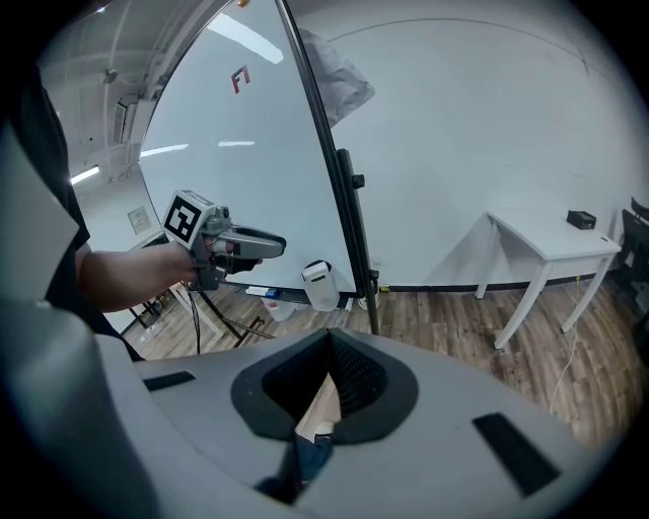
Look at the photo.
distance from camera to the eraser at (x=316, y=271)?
around 32.1 centimetres
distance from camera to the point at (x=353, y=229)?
around 28.8 centimetres
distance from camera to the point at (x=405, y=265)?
around 123.8 centimetres
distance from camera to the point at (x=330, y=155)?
around 23.4 centimetres
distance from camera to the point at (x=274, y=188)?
around 30.5 centimetres
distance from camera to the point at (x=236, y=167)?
around 30.7 centimetres
